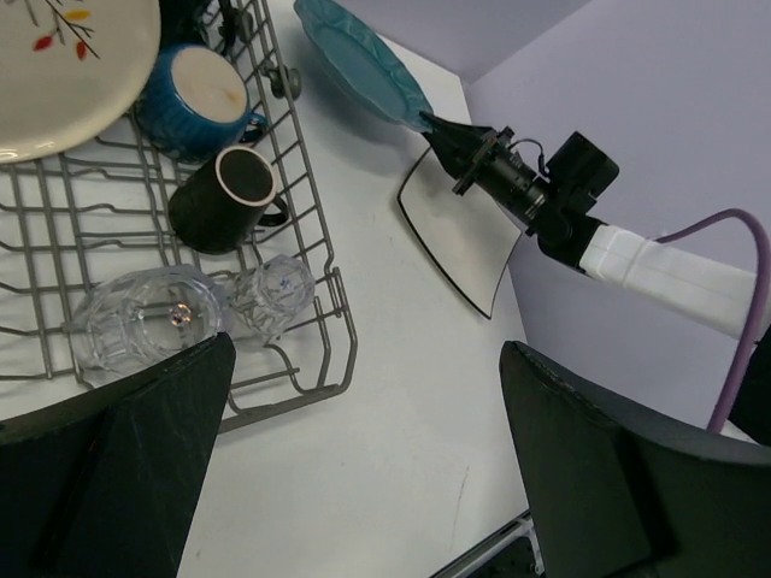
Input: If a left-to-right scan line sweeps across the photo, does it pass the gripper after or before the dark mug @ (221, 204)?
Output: After.
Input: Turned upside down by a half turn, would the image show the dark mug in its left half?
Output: No.
